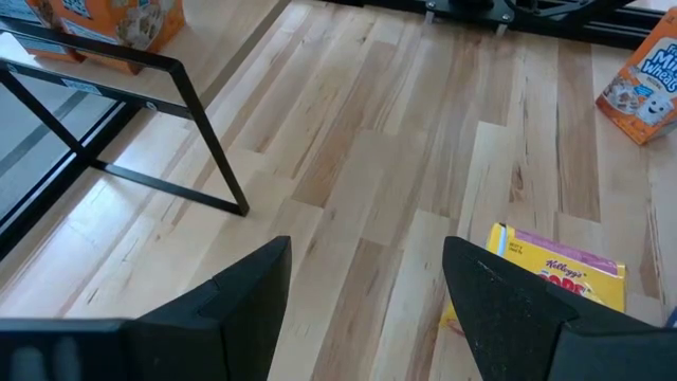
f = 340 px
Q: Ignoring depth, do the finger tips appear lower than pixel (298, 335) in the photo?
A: No.
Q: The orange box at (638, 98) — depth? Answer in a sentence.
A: As far as I can tell, the orange box at (638, 98) is 0.373 m from the camera.
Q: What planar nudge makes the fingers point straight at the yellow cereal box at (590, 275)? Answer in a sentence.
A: Getting the TCP in line with the yellow cereal box at (590, 275) takes 0.124 m right and 0.048 m down.
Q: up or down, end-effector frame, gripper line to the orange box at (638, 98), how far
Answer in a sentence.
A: The up/down offset of the orange box at (638, 98) from the tool axis, in the gripper's own frame, is 0.026 m up.
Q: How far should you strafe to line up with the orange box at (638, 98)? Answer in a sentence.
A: The left/right gap between the gripper fingers and the orange box at (638, 98) measures 0.317 m right.
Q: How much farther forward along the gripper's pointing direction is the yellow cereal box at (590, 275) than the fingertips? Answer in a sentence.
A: Counting only the direction the gripper points, the yellow cereal box at (590, 275) is ahead of the jaw tips by 0.060 m.
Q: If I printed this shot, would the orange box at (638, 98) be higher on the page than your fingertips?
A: Yes.
